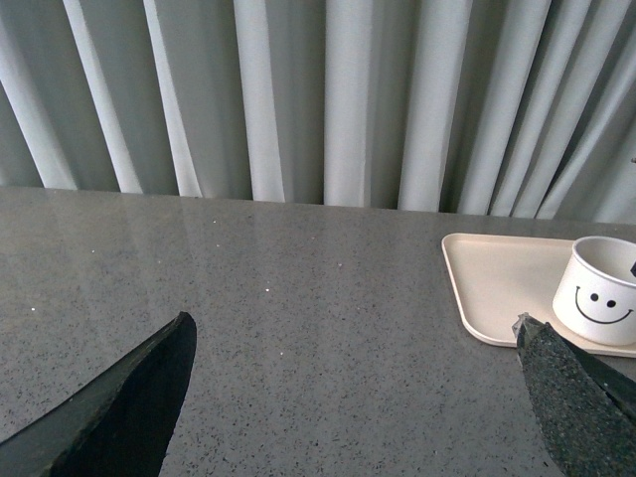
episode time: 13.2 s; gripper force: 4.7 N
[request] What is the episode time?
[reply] 13.2 s
[request] If the hand keeps moving straight where it points, how far until the fingertips are level with the mug @ (x=598, y=294)? Round it.
[reply] Around 0.24 meters forward.
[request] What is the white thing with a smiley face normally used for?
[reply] holding drinks
[request] With respect to the gripper, is the mug @ (x=598, y=294) located on the left or on the right?
[reply] The answer is right.
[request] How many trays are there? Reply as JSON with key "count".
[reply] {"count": 1}
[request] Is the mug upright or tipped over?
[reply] upright
